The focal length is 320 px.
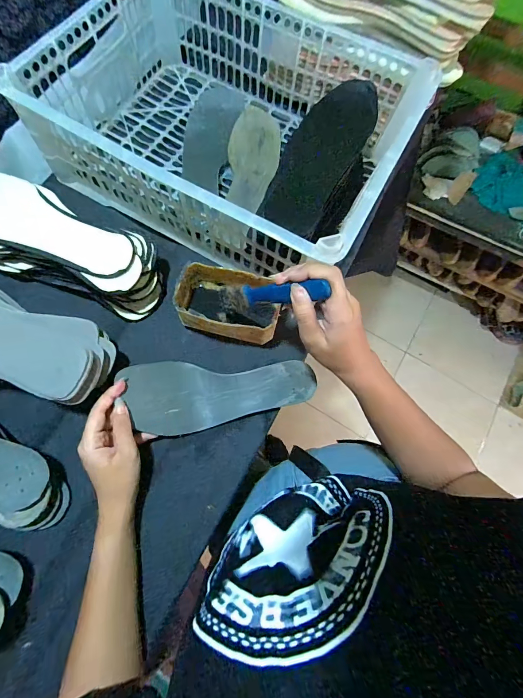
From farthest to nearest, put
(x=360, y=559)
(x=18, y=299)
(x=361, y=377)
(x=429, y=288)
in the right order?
1. (x=429, y=288)
2. (x=18, y=299)
3. (x=361, y=377)
4. (x=360, y=559)

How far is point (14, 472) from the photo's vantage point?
332mm

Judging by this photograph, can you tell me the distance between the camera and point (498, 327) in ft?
4.435

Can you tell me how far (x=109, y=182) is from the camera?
1.408 ft

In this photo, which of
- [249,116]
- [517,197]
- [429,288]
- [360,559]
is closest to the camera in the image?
[360,559]

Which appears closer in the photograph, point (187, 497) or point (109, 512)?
point (109, 512)

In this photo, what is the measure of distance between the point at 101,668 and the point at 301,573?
0.693 feet

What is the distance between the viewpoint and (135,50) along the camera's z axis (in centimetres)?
46.3

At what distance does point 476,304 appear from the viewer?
4.264 ft

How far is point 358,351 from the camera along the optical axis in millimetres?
303

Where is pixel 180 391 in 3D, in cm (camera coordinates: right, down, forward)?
(-10.0, 4.9, 39.2)

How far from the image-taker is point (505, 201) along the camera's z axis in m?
0.801

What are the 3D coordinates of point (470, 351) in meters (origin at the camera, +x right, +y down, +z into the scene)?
(0.923, 0.005, 1.478)

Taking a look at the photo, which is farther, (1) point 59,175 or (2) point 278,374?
(1) point 59,175

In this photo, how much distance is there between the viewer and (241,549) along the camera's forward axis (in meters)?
0.282

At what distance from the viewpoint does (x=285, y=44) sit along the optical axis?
427 millimetres

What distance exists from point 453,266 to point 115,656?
3.895 ft

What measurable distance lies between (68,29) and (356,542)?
2.053ft

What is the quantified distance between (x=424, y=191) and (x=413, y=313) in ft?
2.548

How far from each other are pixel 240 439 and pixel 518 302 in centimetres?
115.8

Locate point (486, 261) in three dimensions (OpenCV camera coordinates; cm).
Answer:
(64.6, -25.7, 94.3)

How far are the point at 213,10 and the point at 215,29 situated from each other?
2.3cm

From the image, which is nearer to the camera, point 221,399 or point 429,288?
point 221,399
